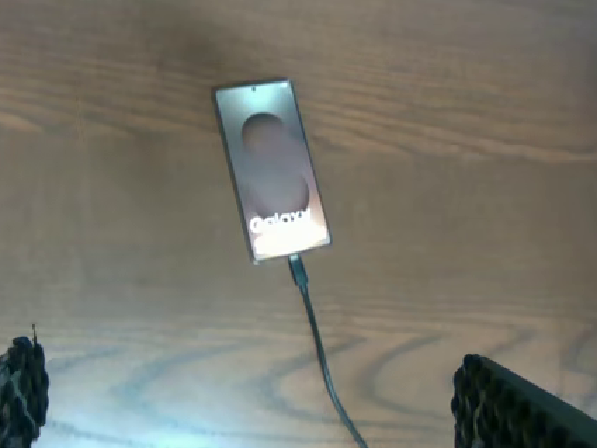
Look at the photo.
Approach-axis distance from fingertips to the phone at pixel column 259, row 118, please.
Approx. 13.8 inches.
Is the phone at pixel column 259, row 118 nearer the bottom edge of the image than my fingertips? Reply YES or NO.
NO.
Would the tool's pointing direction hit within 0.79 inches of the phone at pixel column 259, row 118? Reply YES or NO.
NO
